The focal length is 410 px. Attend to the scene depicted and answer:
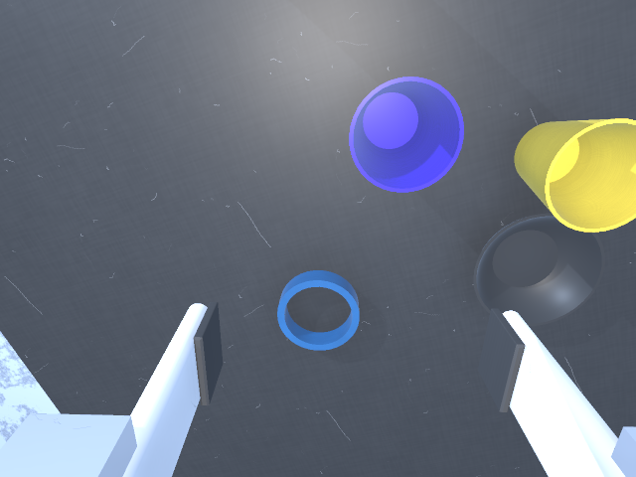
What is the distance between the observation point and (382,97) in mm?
389

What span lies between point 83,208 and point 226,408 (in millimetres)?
310

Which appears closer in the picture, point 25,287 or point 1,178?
point 1,178

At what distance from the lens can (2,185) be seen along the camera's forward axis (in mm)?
445

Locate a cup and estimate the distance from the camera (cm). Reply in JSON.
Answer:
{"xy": [406, 134], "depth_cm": 40.1}

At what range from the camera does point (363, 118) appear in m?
0.397

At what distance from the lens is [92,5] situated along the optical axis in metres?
0.374

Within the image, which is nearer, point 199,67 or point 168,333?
point 199,67

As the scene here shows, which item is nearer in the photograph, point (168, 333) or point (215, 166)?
point (215, 166)

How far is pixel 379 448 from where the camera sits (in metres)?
0.566

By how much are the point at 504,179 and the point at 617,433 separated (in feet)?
1.284

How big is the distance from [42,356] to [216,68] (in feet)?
1.412

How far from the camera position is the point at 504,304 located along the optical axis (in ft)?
1.474

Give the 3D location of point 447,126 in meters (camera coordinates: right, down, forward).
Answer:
(0.102, -0.088, 0.324)

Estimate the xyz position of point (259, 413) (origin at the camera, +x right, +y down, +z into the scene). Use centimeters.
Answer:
(-7.8, 23.5, 55.2)

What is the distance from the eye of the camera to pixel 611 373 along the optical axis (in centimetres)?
50.1

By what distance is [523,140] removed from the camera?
0.394 meters

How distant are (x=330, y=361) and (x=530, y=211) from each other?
0.939 feet
